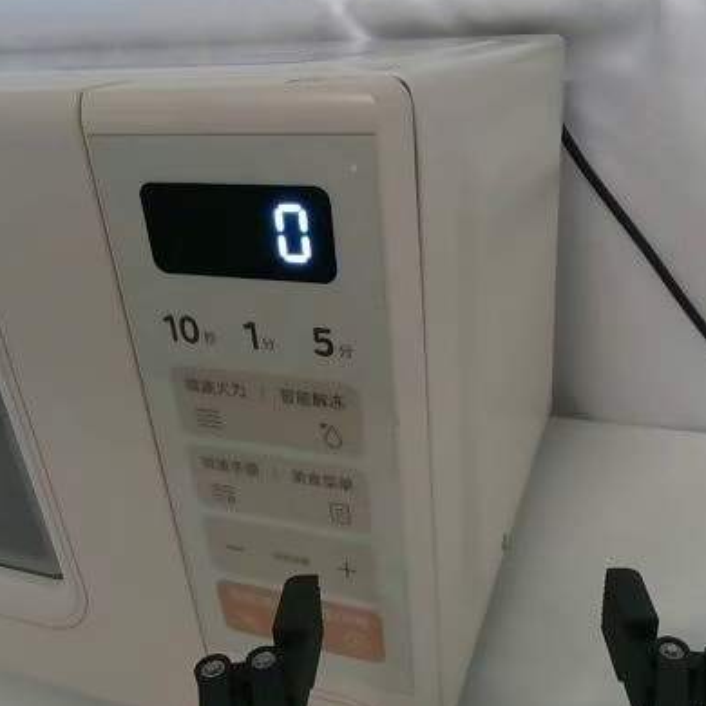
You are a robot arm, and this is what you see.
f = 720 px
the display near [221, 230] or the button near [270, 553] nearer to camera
That's the display.
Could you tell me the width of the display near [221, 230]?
roughly 2.3 centimetres
